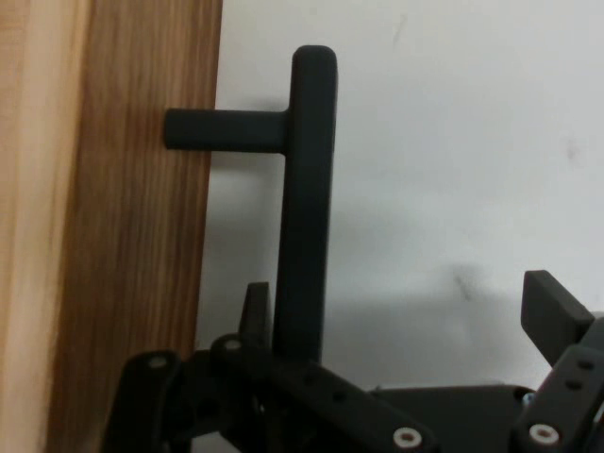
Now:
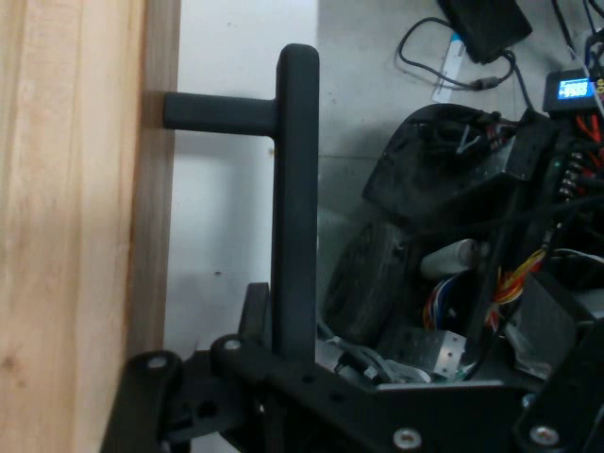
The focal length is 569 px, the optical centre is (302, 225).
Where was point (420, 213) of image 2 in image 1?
out of view
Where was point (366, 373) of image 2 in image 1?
out of view
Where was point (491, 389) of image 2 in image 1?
on the gripper
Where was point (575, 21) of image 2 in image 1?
out of view
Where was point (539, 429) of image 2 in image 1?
on the gripper
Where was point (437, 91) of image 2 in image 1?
out of view
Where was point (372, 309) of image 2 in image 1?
out of view
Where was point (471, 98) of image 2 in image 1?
out of view
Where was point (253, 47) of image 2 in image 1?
out of view
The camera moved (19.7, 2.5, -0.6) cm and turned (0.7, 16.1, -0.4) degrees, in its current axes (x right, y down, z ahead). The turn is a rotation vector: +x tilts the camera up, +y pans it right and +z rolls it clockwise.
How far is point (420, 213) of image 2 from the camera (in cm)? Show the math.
In image 1: out of view, so can't triangulate
Depth ≈ 66.6 cm
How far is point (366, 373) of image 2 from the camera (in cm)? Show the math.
In image 1: out of view, so can't triangulate
Depth ≈ 59.4 cm
